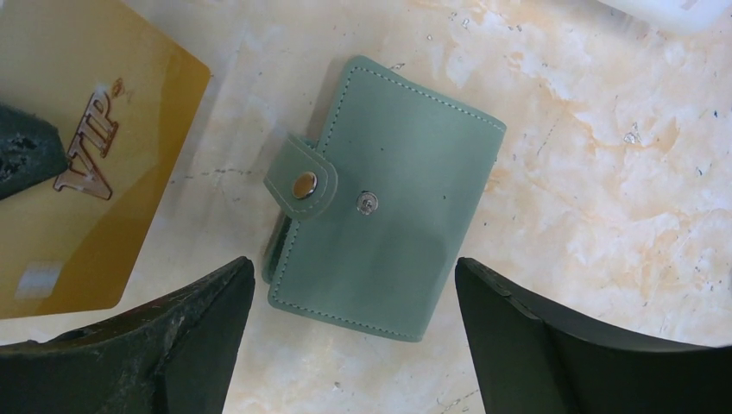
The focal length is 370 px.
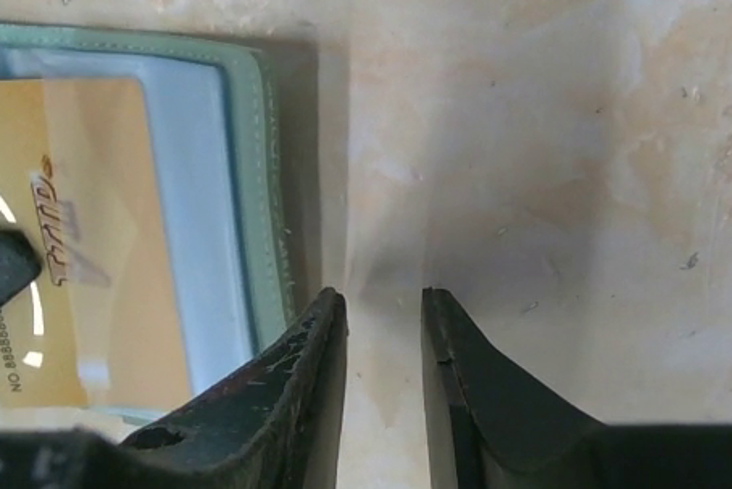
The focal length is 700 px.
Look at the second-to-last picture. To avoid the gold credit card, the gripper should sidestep right.
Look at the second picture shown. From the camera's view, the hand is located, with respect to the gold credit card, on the right.
